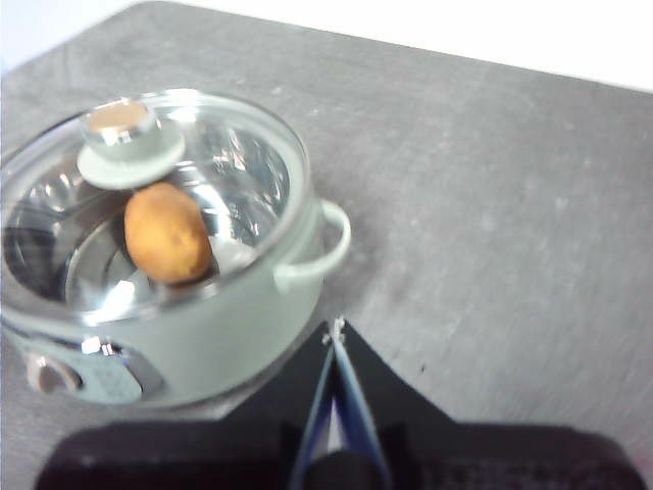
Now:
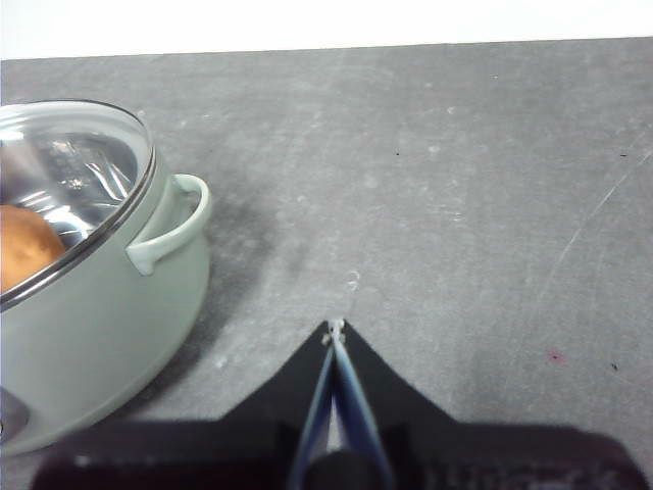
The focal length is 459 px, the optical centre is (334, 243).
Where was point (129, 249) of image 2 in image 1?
[276, 270]
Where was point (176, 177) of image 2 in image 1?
[323, 207]
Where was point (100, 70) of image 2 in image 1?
[245, 34]
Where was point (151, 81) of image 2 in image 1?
[291, 57]
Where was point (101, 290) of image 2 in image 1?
[247, 301]
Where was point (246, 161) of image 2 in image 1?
[368, 168]
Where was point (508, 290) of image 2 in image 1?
[607, 381]
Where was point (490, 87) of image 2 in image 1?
[636, 145]
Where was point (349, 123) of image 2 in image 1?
[477, 150]
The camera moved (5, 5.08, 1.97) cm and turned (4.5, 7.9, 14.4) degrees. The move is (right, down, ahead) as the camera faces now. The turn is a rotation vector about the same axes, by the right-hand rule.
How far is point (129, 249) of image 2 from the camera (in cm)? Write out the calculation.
In image 1: (276, 270)
Lens distortion: small
Corrected for the turn = (276, 270) rotated by (-4.5, -7.9, -14.4) degrees = (224, 330)
Disparity in x = 224 - 129 = 95 px
Pixels from centre = 224 - 334 = -110 px
Depth = (focal length * move right - pixels from centre * move ahead) / disparity = (459 * 5 - (-110) * 1.97) / 95 = (2295 - (-216.7)) / 95 = 2511.7 / 95 = 26.4 cm
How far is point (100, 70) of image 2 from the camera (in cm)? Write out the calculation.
In image 1: (245, 34)
Lens distortion: small
Corrected for the turn = (245, 34) rotated by (-4.5, -7.9, -14.4) degrees = (135, 104)
Disparity in x = 135 - 100 = 35 px
Pixels from centre = 135 - 334 = -199 px
Depth = (focal length * move right - pixels from centre * move ahead) / disparity = (459 * 5 - (-199) * 1.97) / 35 = (2295 - (-392.03)) / 35 = 2687.03 / 35 = 76.8 cm
